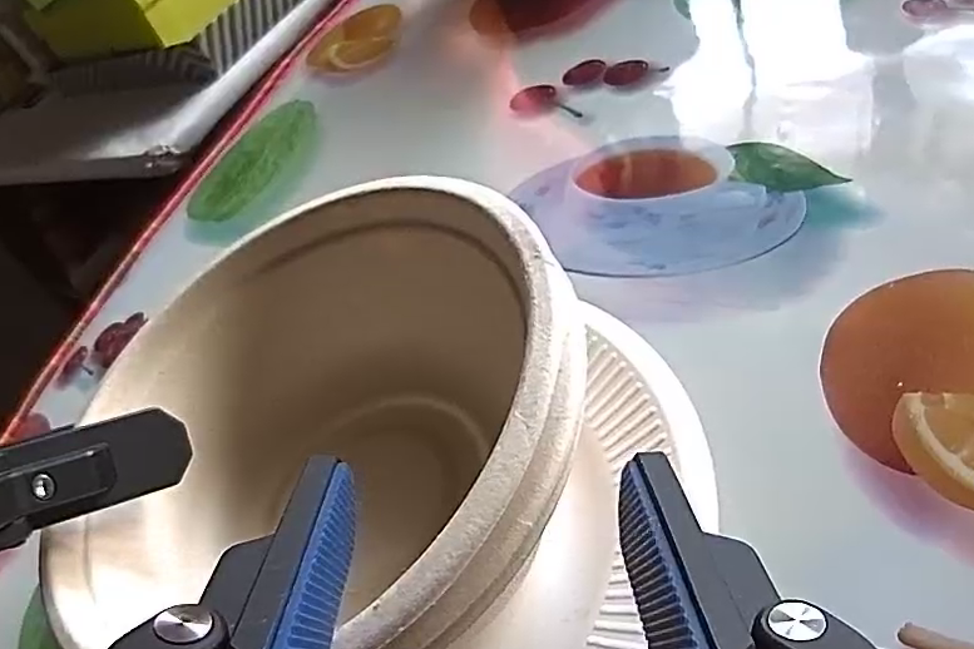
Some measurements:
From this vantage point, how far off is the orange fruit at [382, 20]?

The depth is 44.8 cm.

